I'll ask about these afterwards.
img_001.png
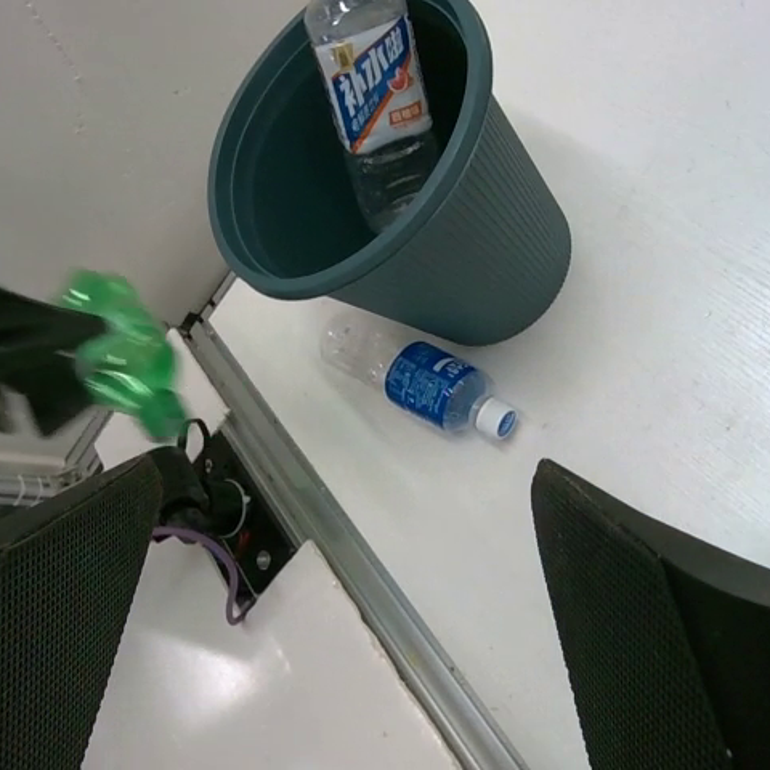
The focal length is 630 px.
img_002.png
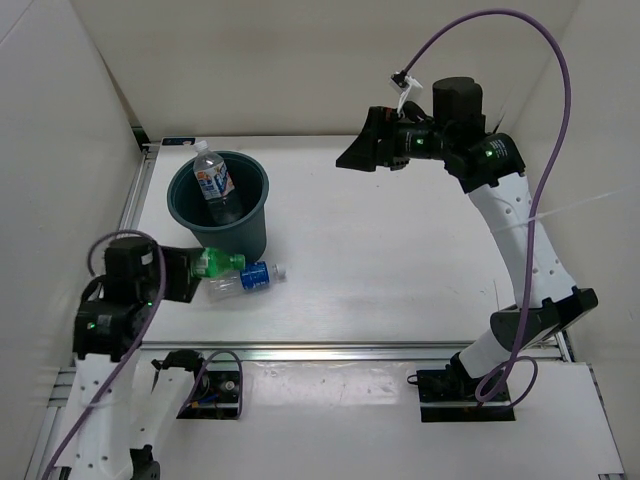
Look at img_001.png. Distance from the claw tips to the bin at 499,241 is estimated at thirty-three centimetres.
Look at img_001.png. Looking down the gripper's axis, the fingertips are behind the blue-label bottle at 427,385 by twenty-seven centimetres.
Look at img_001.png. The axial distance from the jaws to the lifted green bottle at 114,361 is nineteen centimetres.
